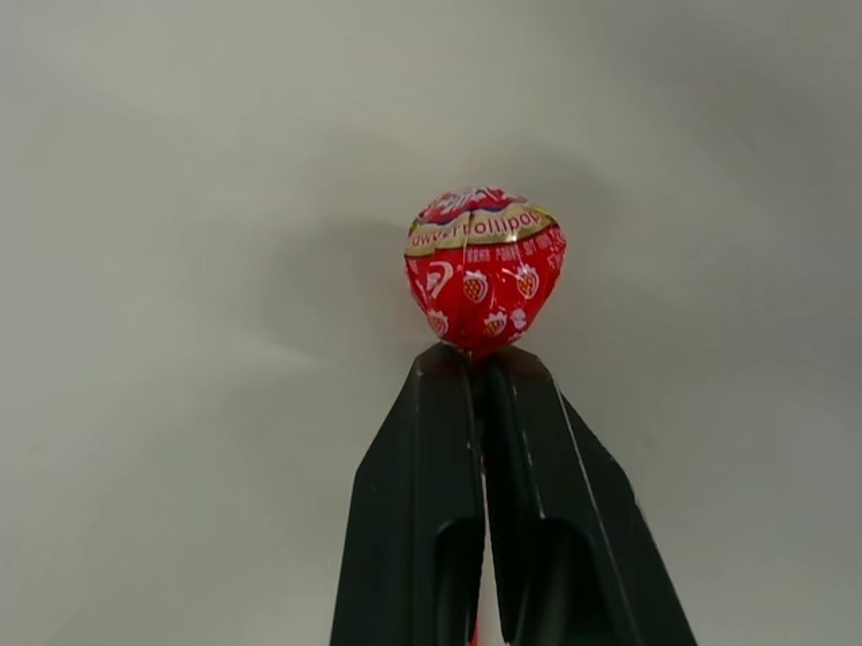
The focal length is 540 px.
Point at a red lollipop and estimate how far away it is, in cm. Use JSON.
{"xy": [481, 269], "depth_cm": 8.2}
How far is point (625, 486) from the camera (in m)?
0.065
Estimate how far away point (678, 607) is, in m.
0.055
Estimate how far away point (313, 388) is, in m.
0.105
